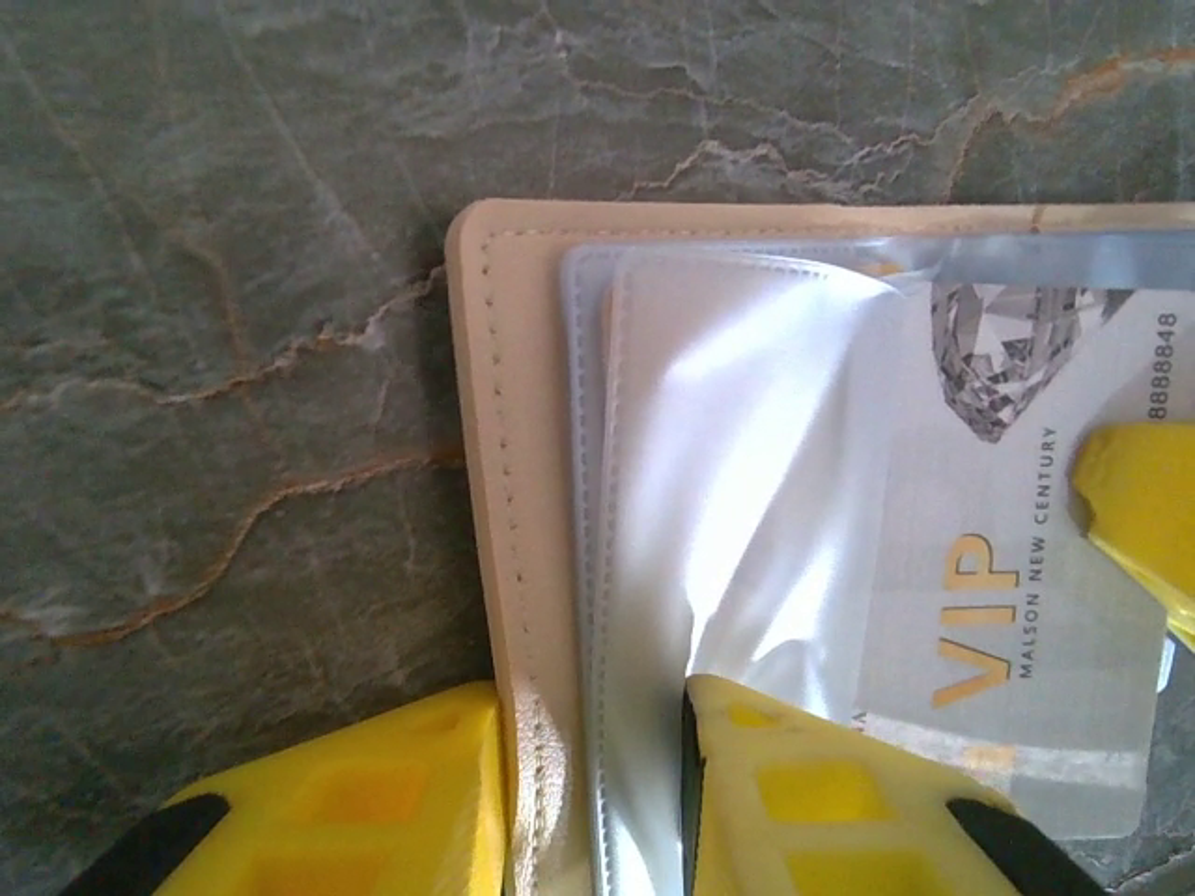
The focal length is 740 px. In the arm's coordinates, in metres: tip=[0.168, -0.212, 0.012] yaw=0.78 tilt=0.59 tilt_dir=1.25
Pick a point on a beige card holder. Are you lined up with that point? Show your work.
Beige card holder: pixel (493, 467)
Spot straight below the gripper: (598, 721)
Error right in the image ≈ -0.011 m
Error up in the image ≈ 0.035 m
Image right, in the arm's axes = (cos(yaw), sin(yaw)) = (cos(0.78), sin(0.78)) = (0.711, 0.703)
Image up, in the arm's axes = (-sin(yaw), cos(yaw)) = (-0.703, 0.711)
Move = error right × image right + error up × image up = -0.011 × (0.711, 0.703) + 0.035 × (-0.703, 0.711) = (-0.032, 0.017) m
Goal = tip + move = (0.168, -0.212) + (-0.032, 0.017) = (0.136, -0.195) m
Length of the move = √((-0.032)² + 0.017²) = 0.036 m
Lined up (within 0.02 m)? 0.036 ≥ 0.02, so no
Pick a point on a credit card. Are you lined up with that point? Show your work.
Credit card: pixel (990, 560)
Spot straight below the gripper: (598, 721)
Error right in the image ≈ 0.063 m
Error up in the image ≈ 0.012 m
Image right, in the arm's axes = (cos(yaw), sin(yaw)) = (cos(0.78), sin(0.78)) = (0.711, 0.703)
Image up, in the arm's axes = (-sin(yaw), cos(yaw)) = (-0.703, 0.711)
Move = error right × image right + error up × image up = 0.063 × (0.711, 0.703) + 0.012 × (-0.703, 0.711) = (0.036, 0.053) m
Goal = tip + move = (0.168, -0.212) + (0.036, 0.053) = (0.204, -0.159) m
Length of the move = √(0.036² + 0.053²) = 0.064 m
Lined up (within 0.02 m)? 0.064 ≥ 0.02, so no
